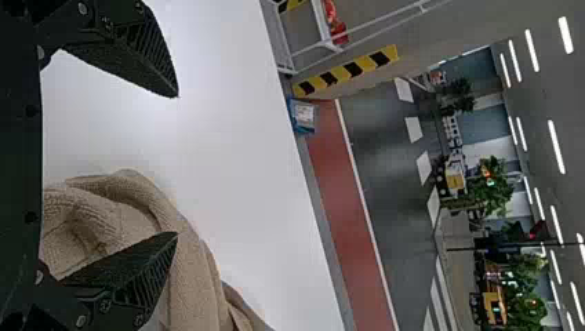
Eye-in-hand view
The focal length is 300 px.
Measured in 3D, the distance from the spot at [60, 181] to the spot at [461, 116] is 14.45 m.
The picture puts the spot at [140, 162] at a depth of 0.31 m.
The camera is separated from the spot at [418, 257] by 4.68 m.
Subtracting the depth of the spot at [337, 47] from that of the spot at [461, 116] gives 10.62 m.
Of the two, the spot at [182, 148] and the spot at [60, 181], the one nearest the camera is the spot at [60, 181].
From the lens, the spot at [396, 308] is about 3.30 m away.
